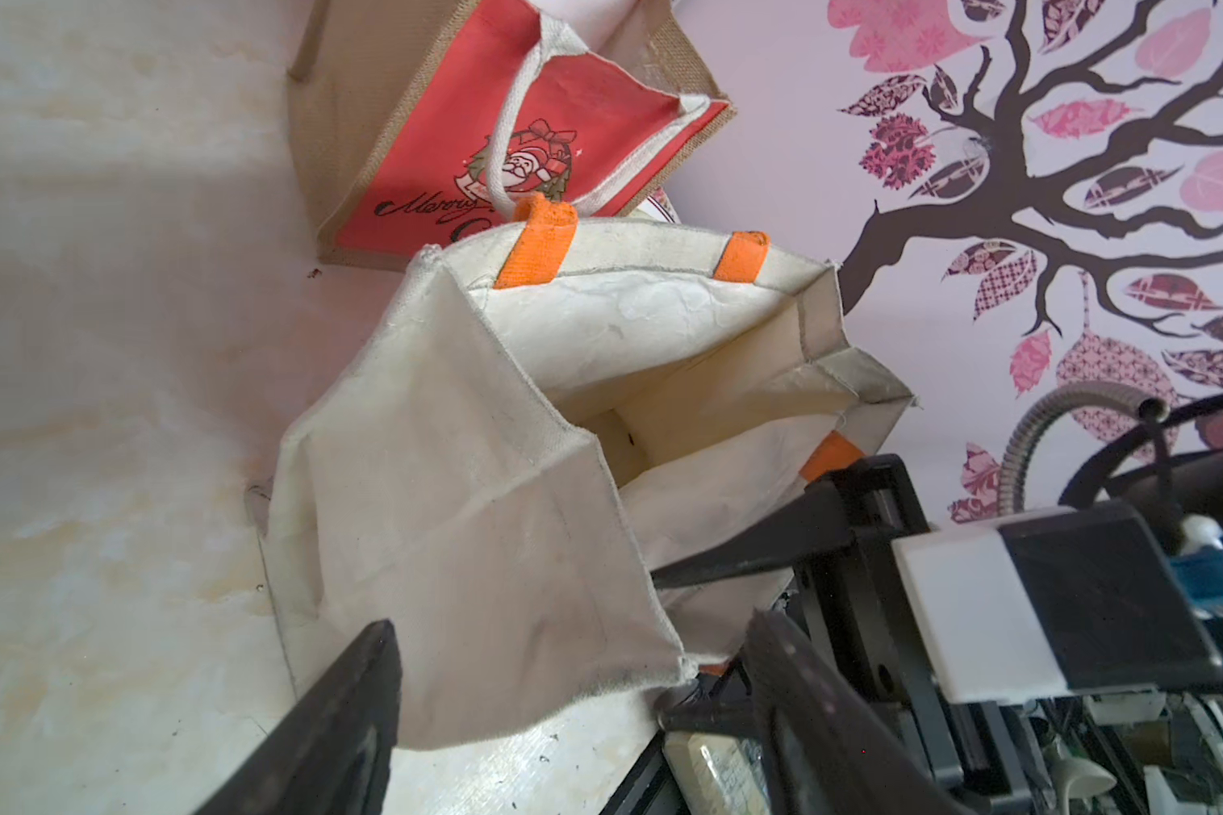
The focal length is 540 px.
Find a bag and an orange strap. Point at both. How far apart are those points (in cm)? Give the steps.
Bag: pixel (432, 64), depth ≈ 30.3 cm
Orange strap: pixel (550, 219), depth ≈ 23.4 cm
Offset across the image ≈ 11.8 cm
Depth offset = 30.3 - 23.4 = 6.9 cm
Distance = √(offset across the image² + depth offset²) = √(11.8² + 6.9²) = 13.7 cm
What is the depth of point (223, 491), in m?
0.315
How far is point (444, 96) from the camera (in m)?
0.327
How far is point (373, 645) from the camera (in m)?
0.088
